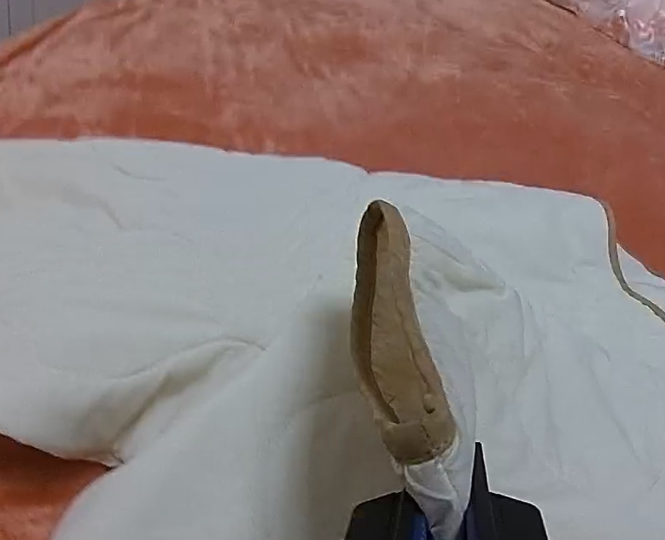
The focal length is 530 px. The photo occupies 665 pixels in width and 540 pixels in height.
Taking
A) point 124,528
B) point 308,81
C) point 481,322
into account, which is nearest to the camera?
point 124,528

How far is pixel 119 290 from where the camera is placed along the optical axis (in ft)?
0.663

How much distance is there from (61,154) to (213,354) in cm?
16.0

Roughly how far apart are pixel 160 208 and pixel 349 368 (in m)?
0.120

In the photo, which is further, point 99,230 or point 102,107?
point 102,107

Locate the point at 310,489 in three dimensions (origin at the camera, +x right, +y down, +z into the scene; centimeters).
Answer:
(-1.0, 7.4, 16.8)

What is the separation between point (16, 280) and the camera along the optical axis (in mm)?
193

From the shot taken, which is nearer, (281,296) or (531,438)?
(531,438)

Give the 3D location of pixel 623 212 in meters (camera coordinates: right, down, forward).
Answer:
(0.237, -0.052, 0.384)

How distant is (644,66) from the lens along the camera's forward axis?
0.781 m

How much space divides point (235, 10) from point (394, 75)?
0.644 feet

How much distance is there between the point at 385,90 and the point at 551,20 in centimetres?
56.4

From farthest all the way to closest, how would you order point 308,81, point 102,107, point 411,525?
point 308,81 → point 102,107 → point 411,525

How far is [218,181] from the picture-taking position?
26.6 cm

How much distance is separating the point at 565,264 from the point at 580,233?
3.3cm

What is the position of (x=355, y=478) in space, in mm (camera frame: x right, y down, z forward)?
(6, 73, 174)

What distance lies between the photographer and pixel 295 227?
25.1 centimetres

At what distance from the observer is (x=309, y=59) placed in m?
0.454

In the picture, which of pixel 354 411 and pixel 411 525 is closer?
pixel 411 525

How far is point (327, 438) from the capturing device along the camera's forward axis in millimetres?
182

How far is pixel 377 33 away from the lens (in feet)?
1.766

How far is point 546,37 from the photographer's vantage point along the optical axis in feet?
2.314
